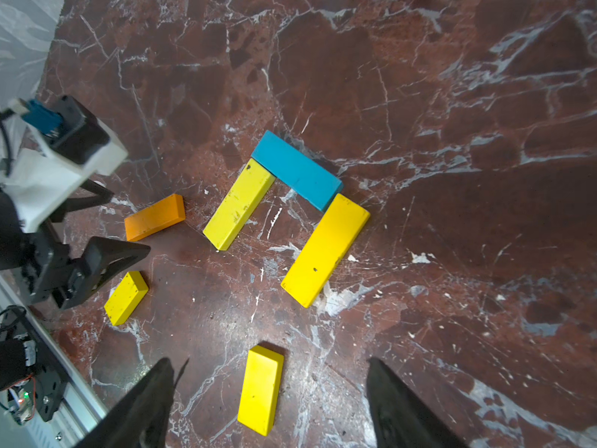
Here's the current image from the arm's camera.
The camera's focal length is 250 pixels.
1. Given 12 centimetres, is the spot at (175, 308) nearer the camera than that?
No
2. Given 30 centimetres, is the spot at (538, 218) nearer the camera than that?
Yes
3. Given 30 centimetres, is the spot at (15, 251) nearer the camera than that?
Yes
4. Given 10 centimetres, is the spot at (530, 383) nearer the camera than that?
No
